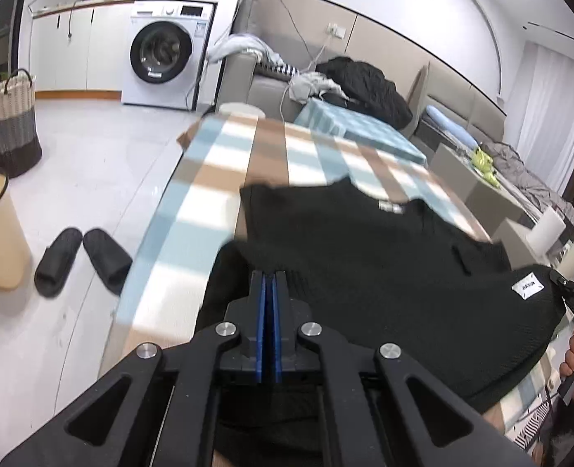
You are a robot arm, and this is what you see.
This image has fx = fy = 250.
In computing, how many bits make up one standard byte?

Eight bits

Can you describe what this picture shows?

A black garment lies spread over a checked table in a bright room, with dark gripper parts in the foreground and a front-loading appliance in the background.

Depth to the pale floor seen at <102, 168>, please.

1.1 m

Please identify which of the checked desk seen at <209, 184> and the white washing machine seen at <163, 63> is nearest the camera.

The checked desk

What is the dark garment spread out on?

It is spread out on a table with a checked pattern in blue, brown and white.

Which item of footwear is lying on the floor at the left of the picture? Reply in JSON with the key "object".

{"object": "a pair of black slippers"}

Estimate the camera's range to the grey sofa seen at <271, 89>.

1.6 m

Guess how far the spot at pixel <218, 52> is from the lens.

1.4 m

